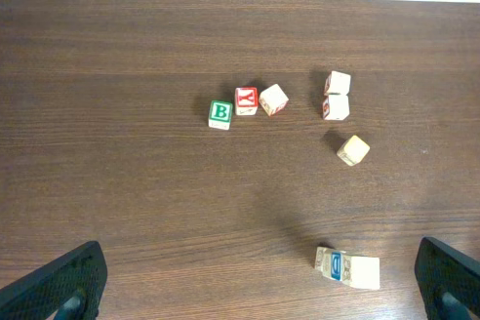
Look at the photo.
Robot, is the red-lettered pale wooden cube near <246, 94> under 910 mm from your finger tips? yep
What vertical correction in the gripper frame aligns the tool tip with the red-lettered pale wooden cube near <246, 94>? down: 63 mm
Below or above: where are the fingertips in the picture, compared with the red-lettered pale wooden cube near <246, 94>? below
